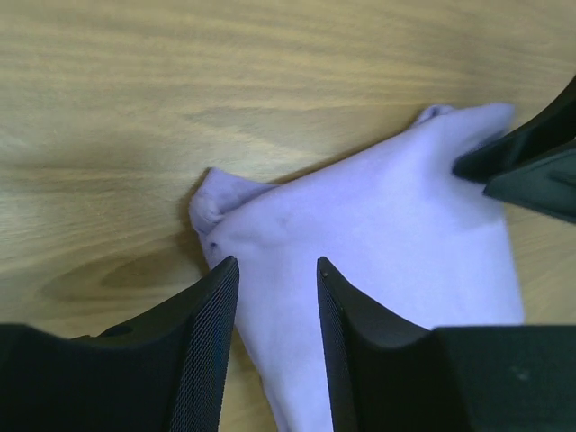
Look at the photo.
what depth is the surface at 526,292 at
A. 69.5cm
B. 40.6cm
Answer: B.
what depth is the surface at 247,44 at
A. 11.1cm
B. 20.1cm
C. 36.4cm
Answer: B.
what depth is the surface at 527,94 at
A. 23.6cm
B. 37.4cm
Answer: B.
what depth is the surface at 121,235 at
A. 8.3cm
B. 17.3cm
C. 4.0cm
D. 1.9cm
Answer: B.
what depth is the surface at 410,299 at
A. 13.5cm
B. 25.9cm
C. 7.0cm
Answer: B.
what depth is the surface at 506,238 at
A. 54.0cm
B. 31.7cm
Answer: B.
